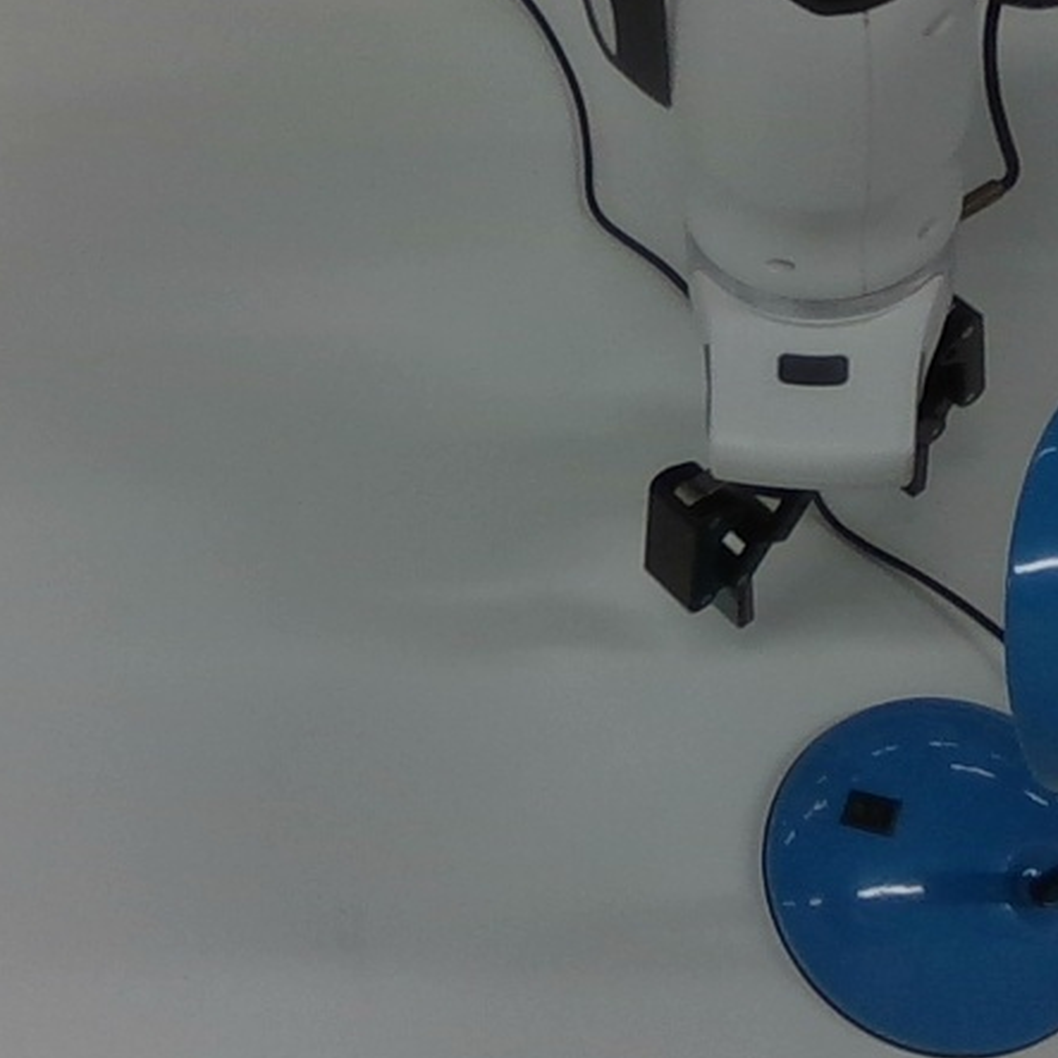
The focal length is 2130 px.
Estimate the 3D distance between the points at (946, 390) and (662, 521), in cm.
13.5
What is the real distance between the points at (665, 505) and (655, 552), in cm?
3.4
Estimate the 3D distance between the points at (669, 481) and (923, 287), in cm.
13.5
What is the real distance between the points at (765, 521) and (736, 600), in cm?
4.9
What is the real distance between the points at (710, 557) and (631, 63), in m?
0.198
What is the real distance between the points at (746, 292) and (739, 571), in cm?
16.6
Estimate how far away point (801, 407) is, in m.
0.658
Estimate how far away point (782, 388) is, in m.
0.661
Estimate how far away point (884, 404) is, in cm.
65.4
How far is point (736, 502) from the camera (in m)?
0.797
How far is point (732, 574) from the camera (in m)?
0.799
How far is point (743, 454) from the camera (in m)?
0.660
